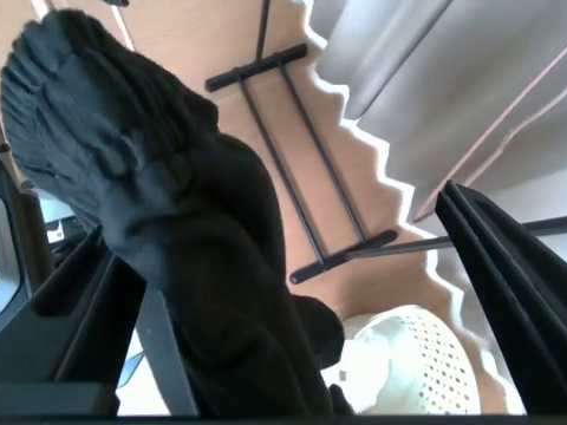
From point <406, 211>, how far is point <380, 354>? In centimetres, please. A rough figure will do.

~47 centimetres

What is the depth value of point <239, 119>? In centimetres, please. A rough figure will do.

~131 centimetres

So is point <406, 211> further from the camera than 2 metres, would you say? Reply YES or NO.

NO

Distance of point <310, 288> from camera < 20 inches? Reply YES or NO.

NO

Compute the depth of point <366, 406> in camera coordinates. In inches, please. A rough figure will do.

~44 inches

